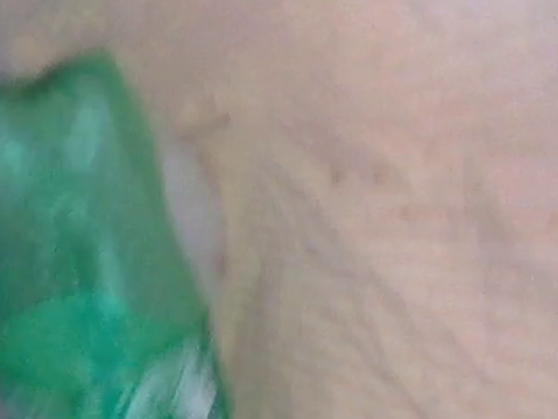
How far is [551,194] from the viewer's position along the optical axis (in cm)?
30.5

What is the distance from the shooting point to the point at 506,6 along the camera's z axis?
295 millimetres

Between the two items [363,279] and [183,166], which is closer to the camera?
[183,166]

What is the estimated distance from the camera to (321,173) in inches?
10.14

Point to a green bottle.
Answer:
(78, 367)

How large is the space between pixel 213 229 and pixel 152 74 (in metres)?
0.057

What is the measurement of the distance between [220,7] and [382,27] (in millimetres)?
65

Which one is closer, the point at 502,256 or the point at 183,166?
the point at 183,166

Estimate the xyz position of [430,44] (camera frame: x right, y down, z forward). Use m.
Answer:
(0.057, -0.063, 0.279)

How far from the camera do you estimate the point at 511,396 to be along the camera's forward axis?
0.293 m

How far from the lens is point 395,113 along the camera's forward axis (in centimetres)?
27.2

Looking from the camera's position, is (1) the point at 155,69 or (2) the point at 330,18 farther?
(2) the point at 330,18

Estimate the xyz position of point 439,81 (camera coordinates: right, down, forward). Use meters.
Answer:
(0.060, -0.049, 0.280)

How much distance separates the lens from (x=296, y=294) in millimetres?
253

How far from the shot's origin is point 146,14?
0.751 feet

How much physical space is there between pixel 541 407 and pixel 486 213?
0.083 metres

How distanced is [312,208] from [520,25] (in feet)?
0.394

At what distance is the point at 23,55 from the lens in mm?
211
